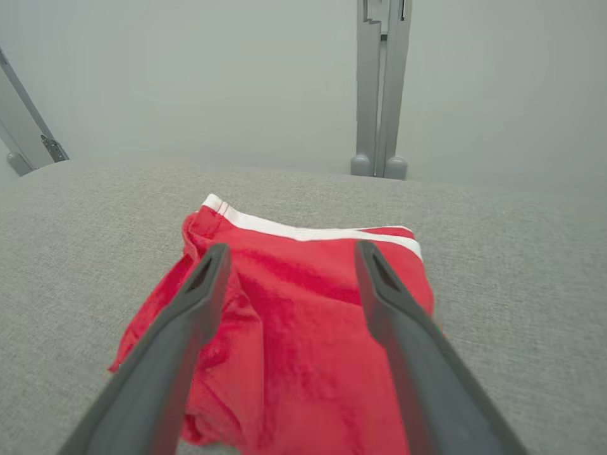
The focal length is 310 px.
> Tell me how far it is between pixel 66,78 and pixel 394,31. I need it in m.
0.822
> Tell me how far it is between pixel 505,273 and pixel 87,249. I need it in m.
0.344
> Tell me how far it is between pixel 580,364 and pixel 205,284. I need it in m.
0.203
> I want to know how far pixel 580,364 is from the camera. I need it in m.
0.171
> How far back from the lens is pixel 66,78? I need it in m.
0.764
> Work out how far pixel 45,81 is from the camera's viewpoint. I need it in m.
0.796
